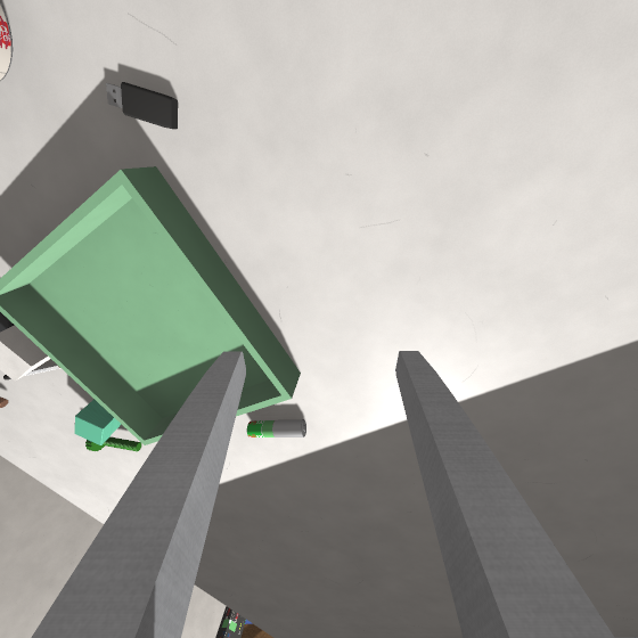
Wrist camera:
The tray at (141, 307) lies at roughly two hundred ninety-two millimetres from the camera.
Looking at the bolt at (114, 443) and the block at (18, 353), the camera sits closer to the block.
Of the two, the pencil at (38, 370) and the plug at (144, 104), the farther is the pencil.
